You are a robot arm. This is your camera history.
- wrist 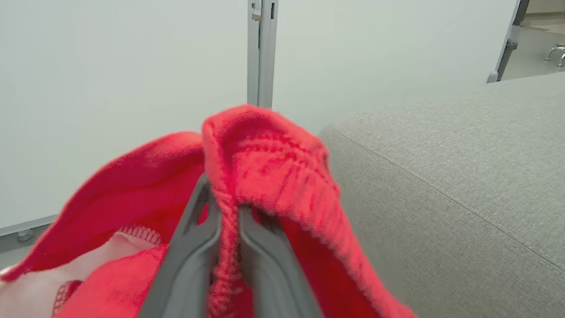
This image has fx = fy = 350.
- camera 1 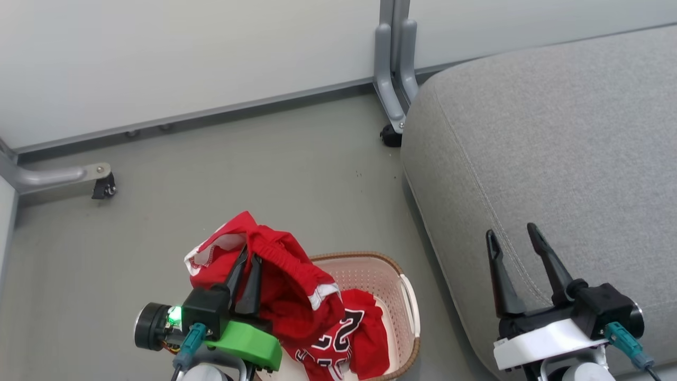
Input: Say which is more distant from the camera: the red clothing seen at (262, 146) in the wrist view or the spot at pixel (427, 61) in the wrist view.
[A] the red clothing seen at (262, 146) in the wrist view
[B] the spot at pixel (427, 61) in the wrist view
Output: B
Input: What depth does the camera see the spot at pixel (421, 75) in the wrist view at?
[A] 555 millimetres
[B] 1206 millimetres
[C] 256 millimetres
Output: B
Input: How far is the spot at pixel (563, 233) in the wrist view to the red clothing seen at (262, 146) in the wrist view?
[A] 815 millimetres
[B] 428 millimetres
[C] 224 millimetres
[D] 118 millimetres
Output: B
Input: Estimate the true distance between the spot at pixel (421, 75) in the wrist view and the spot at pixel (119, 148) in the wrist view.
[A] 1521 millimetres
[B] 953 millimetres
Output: B
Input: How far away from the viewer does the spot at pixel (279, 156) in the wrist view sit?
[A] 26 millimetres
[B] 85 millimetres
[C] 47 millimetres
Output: B
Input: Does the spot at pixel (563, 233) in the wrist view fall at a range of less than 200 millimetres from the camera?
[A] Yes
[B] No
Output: B
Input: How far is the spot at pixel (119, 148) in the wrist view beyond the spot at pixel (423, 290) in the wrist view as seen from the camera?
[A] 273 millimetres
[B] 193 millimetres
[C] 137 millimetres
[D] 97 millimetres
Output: A
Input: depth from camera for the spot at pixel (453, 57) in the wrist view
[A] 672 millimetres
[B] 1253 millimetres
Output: B
